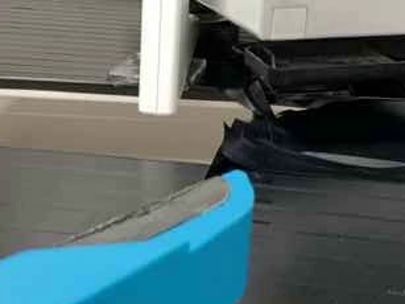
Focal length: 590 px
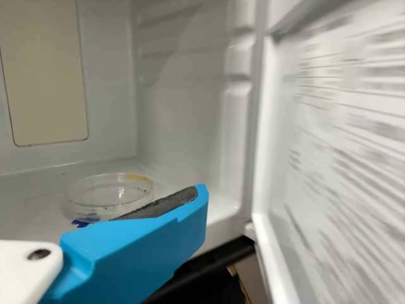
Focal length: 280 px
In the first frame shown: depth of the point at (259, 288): 7.5 inches
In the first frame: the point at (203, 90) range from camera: 14.3 inches
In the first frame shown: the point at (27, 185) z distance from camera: 9.6 inches
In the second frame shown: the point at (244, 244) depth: 11.0 inches
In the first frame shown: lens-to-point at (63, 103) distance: 14.9 inches
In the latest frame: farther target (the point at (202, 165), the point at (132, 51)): the point at (132, 51)
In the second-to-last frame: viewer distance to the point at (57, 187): 9.6 inches
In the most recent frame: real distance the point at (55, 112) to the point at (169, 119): 5.9 inches
